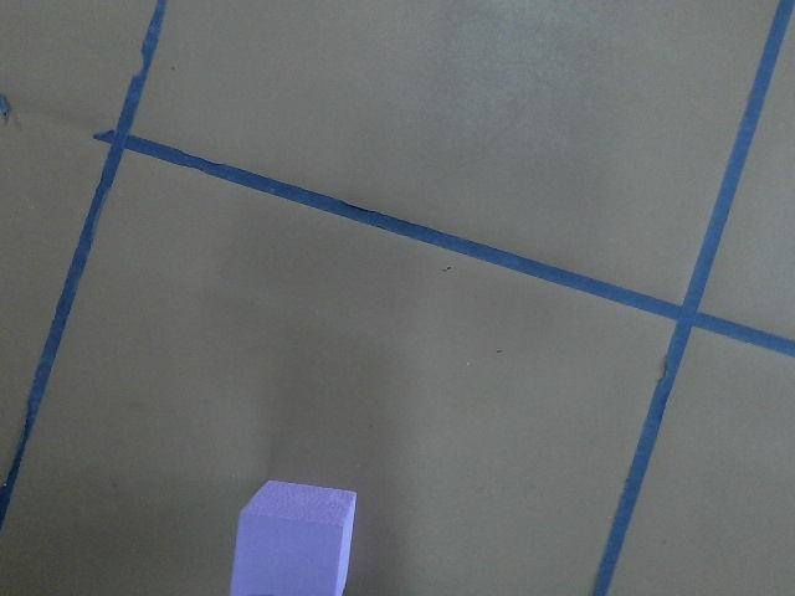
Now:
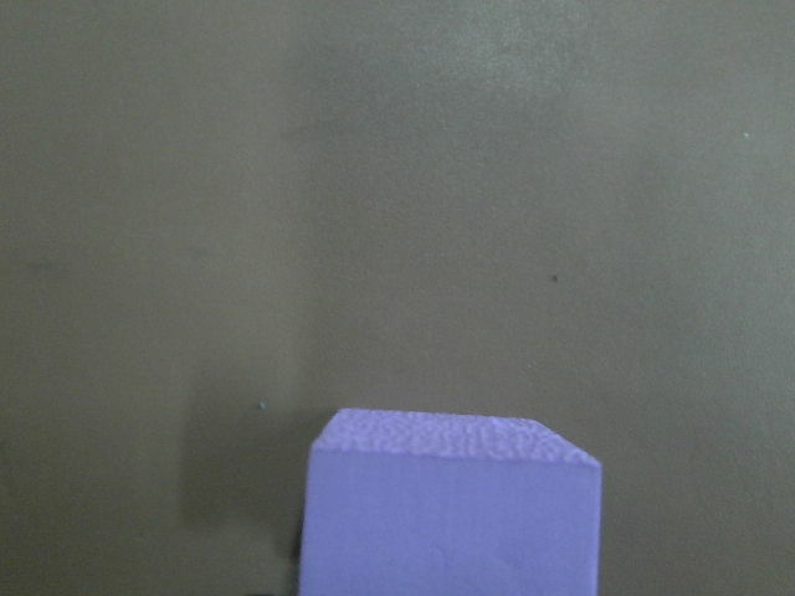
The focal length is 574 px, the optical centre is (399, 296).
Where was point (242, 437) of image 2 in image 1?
[223, 489]
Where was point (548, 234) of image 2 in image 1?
[371, 402]
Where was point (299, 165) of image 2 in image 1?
[255, 362]
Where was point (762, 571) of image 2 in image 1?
[461, 569]
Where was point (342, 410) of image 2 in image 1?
[267, 481]
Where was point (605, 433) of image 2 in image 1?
[391, 499]
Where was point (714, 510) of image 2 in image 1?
[440, 539]
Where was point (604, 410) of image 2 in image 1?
[392, 488]
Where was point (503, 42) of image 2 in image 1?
[356, 307]
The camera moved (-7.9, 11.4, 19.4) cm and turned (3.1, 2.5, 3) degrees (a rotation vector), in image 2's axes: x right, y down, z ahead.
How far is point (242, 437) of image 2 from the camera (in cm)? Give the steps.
In image 1: (223, 489)
Lens distortion: small
Corrected for the turn = (223, 489) rotated by (-3.1, -2.5, -3) degrees = (203, 537)
Shift in y = 537 − 437 = 100 px
Pixels from centre = 537 − 296 = 241 px
Depth = (focal length × move down − pixels from centre × move ahead) / shift = (574 × 11.4 − 241 × 19.4) / 100 = (6543.6 − 4675.4) / 100 = 1868.2 / 100 = 18.7 cm
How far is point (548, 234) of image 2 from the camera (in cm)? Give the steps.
In image 1: (371, 402)
Lens distortion: small
Corrected for the turn = (371, 402) rotated by (-3.1, -2.5, -3) degrees = (352, 437)
Shift in y = 437 − 234 = 203 px
Pixels from centre = 437 − 296 = 141 px
Depth = (focal length × move down − pixels from centre × move ahead) / shift = (574 × 11.4 − 141 × 19.4) / 203 = (6543.6 − 2735.4) / 203 = 3808.2 / 203 = 18.8 cm
